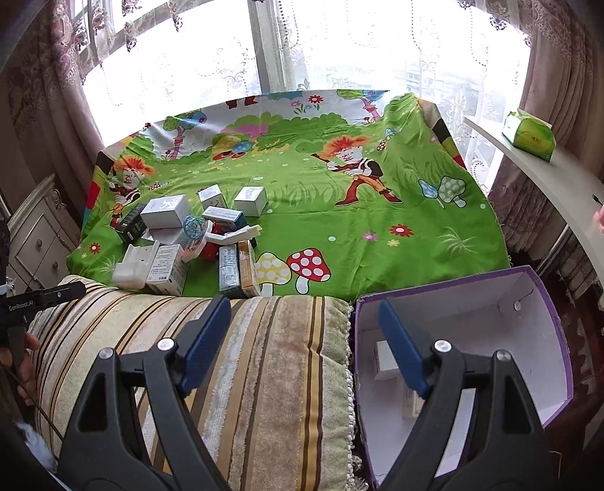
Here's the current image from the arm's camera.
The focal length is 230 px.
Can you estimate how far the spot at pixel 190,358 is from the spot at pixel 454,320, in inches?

About 15.2 inches

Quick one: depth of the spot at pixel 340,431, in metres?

About 0.121 metres

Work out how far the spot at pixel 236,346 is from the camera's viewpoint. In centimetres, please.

About 16.2 centimetres

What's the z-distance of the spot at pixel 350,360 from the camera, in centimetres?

About 19.6 centimetres

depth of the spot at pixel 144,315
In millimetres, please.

About 184 millimetres

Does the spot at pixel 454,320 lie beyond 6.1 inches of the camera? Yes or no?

Yes

